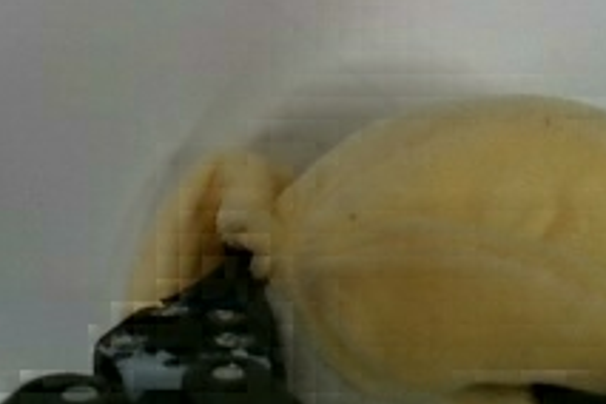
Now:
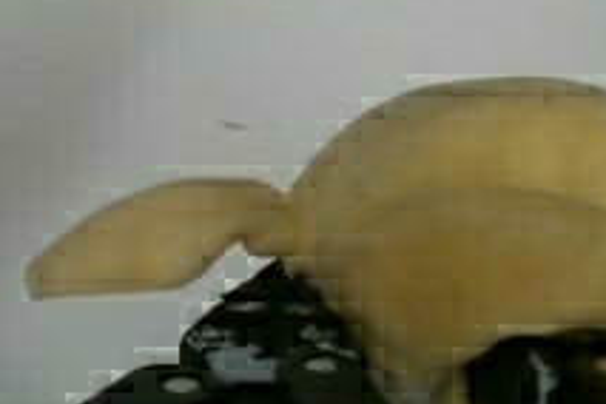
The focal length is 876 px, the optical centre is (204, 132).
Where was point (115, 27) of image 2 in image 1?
out of view
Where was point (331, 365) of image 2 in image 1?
on the gripper
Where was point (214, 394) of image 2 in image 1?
on the gripper
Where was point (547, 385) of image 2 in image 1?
on the gripper
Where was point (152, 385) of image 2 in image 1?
on the gripper
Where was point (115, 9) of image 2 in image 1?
out of view
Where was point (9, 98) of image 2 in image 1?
out of view
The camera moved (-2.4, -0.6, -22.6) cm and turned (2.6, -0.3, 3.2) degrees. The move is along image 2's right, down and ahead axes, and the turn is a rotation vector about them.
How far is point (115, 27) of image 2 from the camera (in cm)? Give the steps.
Same point in image 1: out of view, so can't triangulate
Depth ≈ 37.3 cm
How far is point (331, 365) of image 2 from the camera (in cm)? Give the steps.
Same point in image 1: it moves with the camera, so can't triangulate
Depth ≈ 11.6 cm
